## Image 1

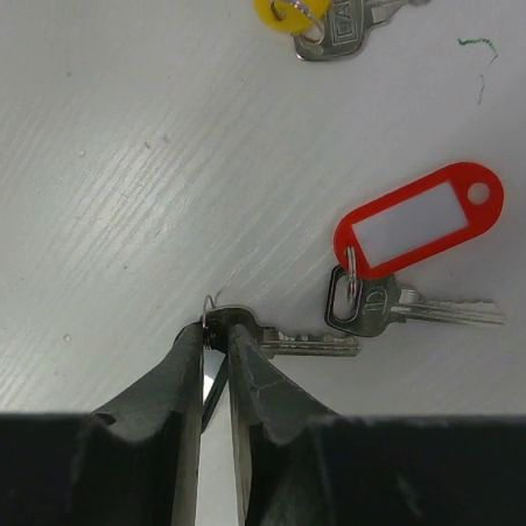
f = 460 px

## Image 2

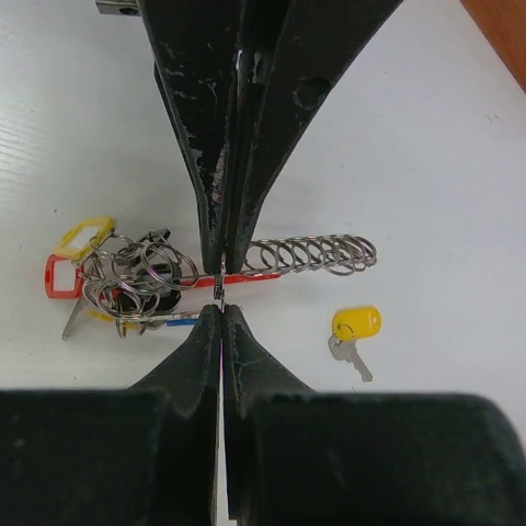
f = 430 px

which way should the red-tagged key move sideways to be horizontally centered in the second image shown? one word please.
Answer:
Right
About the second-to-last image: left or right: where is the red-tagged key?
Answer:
Right
